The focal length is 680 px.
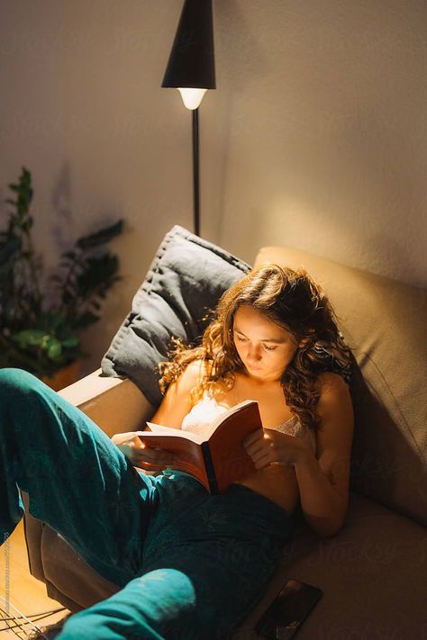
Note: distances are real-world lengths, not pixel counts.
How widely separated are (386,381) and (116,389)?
0.65 m

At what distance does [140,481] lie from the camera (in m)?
1.48

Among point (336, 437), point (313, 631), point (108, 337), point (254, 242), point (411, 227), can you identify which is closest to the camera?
point (313, 631)

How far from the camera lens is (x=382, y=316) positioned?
164 cm

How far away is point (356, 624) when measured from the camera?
4.19ft

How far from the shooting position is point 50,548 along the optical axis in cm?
149

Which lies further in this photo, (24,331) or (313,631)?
(24,331)

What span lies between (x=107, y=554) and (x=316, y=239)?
1.10 m

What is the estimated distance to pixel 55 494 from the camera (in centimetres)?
136

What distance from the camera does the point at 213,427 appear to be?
1.33 meters

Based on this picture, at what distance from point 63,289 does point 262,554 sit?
4.66ft

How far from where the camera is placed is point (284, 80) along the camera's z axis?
78.0 inches

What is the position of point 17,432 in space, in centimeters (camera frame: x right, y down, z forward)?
(-39, 22, 134)

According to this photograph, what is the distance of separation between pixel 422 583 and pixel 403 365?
0.48 meters

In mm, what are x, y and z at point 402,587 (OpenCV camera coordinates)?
(381, 540, 1373)

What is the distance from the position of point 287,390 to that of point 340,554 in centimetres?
37

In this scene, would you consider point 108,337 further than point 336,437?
Yes

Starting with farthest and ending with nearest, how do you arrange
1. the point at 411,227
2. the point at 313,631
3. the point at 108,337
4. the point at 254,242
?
the point at 108,337, the point at 254,242, the point at 411,227, the point at 313,631

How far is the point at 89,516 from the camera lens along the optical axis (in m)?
1.37

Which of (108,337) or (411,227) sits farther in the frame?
(108,337)

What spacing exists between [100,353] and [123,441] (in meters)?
1.24

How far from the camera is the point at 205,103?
2.23 meters

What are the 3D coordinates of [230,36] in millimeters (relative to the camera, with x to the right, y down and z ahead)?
(51, -868, 2084)
